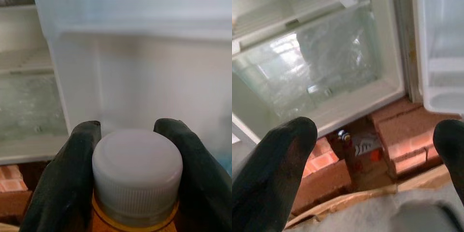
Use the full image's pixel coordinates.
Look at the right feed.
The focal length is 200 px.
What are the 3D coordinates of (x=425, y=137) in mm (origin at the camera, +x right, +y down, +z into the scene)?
(198, 57, 491)

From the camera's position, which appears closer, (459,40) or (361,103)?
(459,40)

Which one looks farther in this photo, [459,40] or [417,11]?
[459,40]

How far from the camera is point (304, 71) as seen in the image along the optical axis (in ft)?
1.739

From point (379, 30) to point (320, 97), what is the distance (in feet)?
0.816

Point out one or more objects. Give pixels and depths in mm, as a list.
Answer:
- bricks (411, 140): 489 mm

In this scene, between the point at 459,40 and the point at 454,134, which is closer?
the point at 454,134

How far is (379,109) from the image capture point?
1.898 feet

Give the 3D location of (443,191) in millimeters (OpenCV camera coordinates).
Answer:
(273, 219, 544)

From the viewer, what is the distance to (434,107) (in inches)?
15.59

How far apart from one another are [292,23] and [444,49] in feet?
1.040

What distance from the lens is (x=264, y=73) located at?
0.510 meters

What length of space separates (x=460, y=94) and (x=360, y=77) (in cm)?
29.6

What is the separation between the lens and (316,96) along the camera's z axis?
584mm

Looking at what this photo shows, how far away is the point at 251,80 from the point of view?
1.691 ft

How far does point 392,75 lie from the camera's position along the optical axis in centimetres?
54.8

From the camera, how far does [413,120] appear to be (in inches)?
20.25
